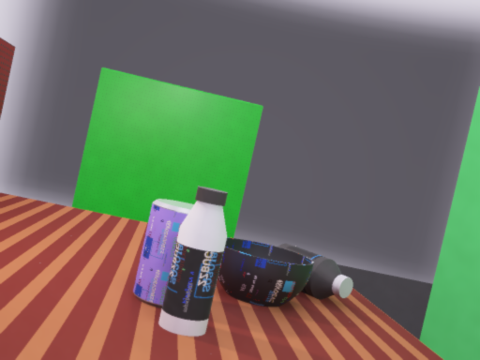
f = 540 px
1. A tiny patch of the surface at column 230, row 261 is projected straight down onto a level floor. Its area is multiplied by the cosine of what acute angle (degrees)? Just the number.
84
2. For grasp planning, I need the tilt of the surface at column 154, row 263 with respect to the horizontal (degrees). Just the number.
90
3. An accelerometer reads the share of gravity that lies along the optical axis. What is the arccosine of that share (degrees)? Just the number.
88
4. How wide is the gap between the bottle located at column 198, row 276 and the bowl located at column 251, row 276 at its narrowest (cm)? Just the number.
11
